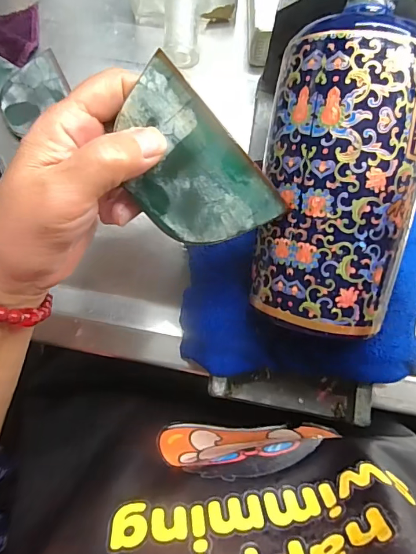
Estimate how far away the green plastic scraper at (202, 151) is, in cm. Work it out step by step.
Endpoints: (151, 56), (281, 214)
Real span ≈ 10.2 cm
Apparent span = √((281 − 151)² + (214 − 56)²) = 205 px
Focal length ≈ 430 px
Depth = focal length × real span ÷ apparent span = 430 × 10.2 ÷ 205 = 21.4 cm
